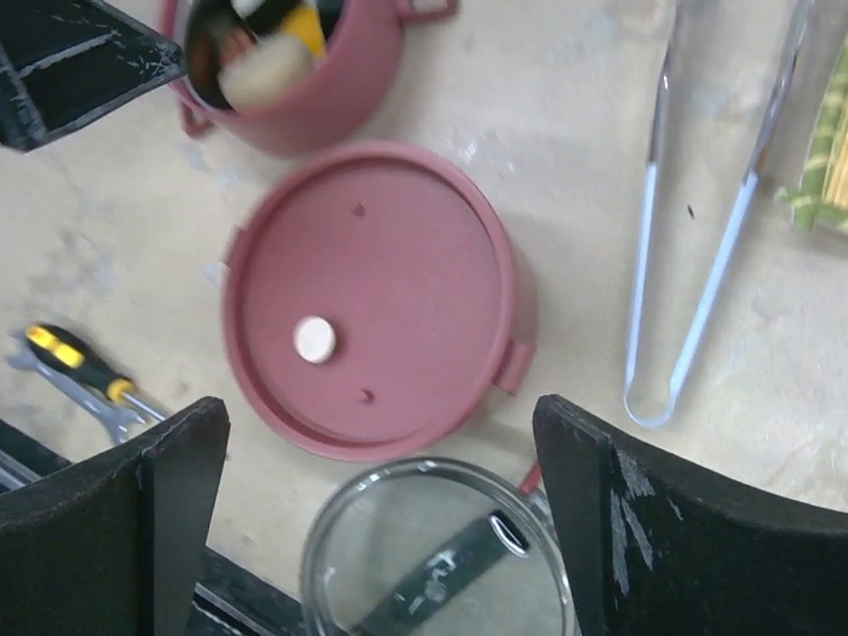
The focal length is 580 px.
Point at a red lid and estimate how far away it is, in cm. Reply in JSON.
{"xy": [371, 257], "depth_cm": 27.0}
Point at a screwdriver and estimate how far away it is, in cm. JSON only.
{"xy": [62, 351], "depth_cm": 43.3}
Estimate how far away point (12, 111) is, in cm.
20.0
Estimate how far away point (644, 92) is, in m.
0.315
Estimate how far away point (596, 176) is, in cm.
32.0
